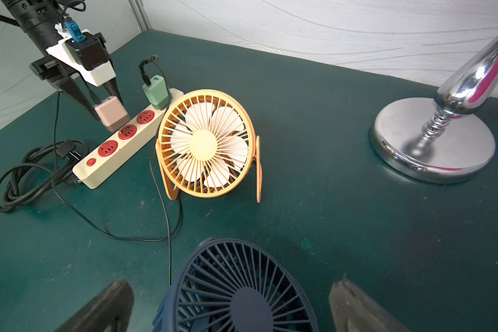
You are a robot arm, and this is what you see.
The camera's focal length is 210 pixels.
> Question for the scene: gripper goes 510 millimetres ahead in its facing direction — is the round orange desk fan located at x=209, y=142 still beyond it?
Nope.
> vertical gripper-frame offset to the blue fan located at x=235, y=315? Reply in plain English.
Roughly 72 millimetres down.
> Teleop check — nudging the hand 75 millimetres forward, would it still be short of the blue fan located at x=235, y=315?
Nope.
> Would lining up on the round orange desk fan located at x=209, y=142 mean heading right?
Nope.
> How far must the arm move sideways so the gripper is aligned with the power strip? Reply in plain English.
206 millimetres to the left, approximately.
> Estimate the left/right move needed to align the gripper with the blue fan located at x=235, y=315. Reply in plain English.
For the blue fan located at x=235, y=315: 7 millimetres to the right.
